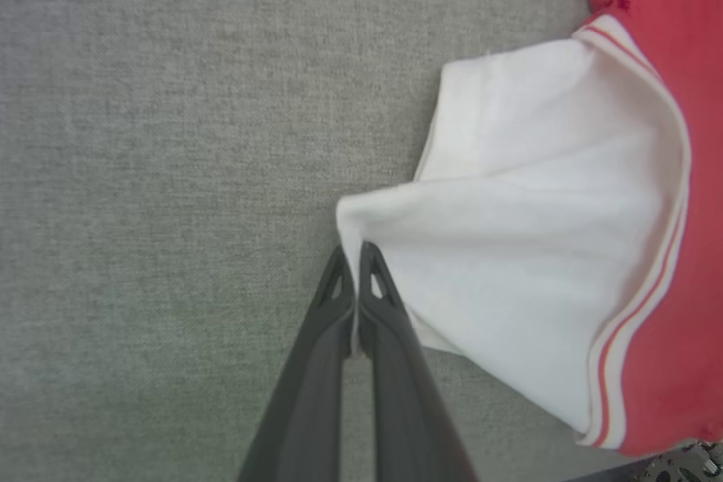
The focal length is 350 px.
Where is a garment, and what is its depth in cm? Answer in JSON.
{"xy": [541, 236], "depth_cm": 11.7}
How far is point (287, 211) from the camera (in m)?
0.106
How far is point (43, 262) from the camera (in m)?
0.094
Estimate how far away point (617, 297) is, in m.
0.129
